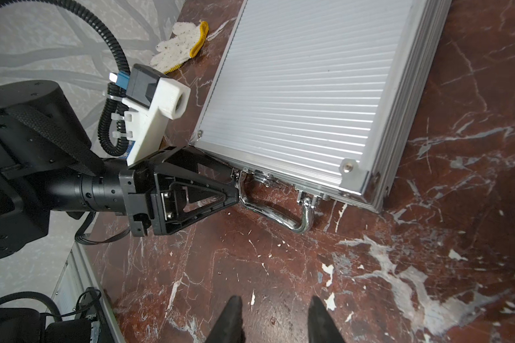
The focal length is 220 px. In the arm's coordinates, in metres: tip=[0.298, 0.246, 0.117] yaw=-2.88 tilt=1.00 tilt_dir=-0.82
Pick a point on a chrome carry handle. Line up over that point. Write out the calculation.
Chrome carry handle: at (308, 200)
Spot straight below the gripper: (351, 291)
Gap right in the picture ≈ -0.020 m
Gap up in the picture ≈ 0.066 m
Picture right, in the arm's axes = (cos(yaw), sin(yaw)) = (cos(-2.88), sin(-2.88)) = (-0.966, -0.259)
Picture up, in the arm's axes = (-sin(yaw), cos(yaw)) = (0.259, -0.966)
Move = gap right × picture right + gap up × picture up = -0.020 × (-0.966, -0.259) + 0.066 × (0.259, -0.966) = (0.036, -0.059) m
New position = tip + move = (0.298, 0.246) + (0.036, -0.059) = (0.334, 0.187) m
Length of the move = √(0.036² + (-0.059)²) = 0.069 m
Lined up before the move (within 0.02 m)? 0.069 ≥ 0.02, so no
